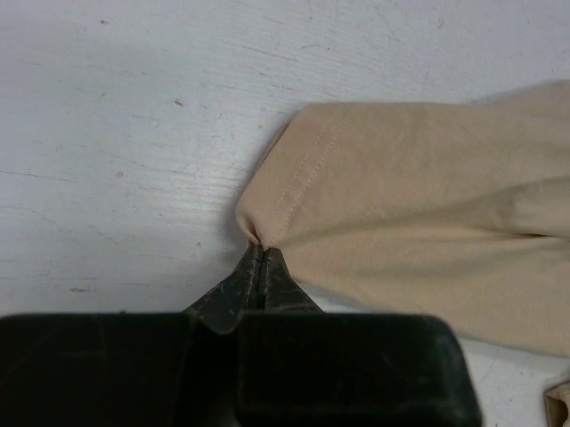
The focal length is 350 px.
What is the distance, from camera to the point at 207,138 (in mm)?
169

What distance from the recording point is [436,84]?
0.213 meters

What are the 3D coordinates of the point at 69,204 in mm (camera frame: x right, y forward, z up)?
(-90, 149, 5)

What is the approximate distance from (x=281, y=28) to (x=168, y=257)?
13.1cm

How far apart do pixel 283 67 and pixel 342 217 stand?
85mm

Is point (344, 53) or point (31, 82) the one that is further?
point (344, 53)

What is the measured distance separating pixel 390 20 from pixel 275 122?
9.9cm

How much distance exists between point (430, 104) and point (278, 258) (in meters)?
0.124

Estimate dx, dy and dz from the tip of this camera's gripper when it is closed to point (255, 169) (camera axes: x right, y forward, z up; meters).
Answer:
(-0.006, 0.026, 0.041)

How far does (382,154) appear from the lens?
17.8cm

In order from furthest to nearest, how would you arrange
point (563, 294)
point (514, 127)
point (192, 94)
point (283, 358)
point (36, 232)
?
point (563, 294) > point (514, 127) > point (192, 94) > point (36, 232) > point (283, 358)

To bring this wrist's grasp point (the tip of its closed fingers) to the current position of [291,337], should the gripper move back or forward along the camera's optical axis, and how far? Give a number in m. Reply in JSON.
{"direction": "back", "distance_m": 0.116}

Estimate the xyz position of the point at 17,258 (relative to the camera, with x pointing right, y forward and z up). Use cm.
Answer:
(-10.8, 14.2, -1.7)

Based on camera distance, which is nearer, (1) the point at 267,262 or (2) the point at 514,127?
(1) the point at 267,262

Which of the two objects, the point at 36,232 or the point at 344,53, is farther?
the point at 344,53

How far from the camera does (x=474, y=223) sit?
0.190 meters

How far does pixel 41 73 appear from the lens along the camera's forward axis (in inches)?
5.84

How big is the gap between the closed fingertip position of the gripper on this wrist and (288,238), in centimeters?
1.8

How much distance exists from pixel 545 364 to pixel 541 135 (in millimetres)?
151

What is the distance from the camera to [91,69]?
6.08 inches

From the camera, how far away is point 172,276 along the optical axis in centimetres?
16.1

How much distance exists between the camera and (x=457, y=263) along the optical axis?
0.622ft

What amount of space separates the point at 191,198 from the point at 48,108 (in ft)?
0.232

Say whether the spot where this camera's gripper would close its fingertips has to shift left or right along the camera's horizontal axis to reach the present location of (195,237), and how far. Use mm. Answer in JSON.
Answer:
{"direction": "left", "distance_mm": 34}

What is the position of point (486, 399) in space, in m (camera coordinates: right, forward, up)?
(0.129, 0.213, -0.113)

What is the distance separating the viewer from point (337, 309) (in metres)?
0.185

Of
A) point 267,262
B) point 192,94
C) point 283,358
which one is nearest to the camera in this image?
point 283,358
